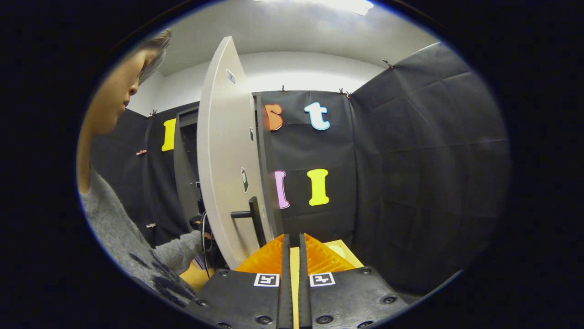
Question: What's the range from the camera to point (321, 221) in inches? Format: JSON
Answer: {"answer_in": 44.5}

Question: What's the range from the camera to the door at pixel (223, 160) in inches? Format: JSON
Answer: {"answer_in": 6.7}

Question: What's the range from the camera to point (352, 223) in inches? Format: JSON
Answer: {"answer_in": 46.0}

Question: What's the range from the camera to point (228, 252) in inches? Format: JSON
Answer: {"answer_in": 5.1}

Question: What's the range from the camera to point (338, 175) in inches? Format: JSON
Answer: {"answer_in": 45.5}

